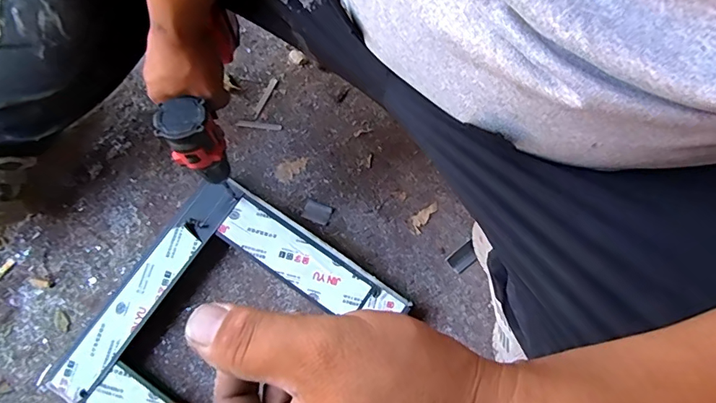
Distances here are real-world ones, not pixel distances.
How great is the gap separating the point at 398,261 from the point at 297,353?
0.575m

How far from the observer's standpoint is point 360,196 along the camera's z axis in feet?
2.475

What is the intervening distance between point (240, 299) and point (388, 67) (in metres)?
0.477

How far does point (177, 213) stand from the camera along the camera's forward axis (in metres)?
0.731

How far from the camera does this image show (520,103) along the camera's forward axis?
278mm

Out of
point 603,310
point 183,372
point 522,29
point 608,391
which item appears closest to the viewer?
point 608,391

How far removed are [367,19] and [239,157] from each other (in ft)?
1.563

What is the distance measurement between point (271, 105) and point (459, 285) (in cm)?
42.8

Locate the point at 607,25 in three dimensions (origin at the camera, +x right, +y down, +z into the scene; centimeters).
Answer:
(11.7, -8.2, 21.7)

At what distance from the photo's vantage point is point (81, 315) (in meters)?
0.703

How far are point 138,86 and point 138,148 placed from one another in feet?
0.364

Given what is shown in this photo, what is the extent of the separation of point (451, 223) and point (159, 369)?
498 mm

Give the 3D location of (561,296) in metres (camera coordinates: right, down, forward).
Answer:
(0.125, 0.059, 0.286)

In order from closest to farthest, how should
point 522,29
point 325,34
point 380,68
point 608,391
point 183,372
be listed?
point 608,391, point 522,29, point 380,68, point 325,34, point 183,372

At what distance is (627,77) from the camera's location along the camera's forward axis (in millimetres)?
220

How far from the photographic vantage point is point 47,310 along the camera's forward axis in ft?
2.308

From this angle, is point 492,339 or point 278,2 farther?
point 492,339

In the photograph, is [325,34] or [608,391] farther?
[325,34]

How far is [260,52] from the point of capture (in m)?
0.803

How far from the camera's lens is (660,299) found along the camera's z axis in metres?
0.265

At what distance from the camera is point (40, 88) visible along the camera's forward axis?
585 millimetres

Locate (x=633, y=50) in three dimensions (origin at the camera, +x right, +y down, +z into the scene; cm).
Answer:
(12.7, -7.0, 21.4)
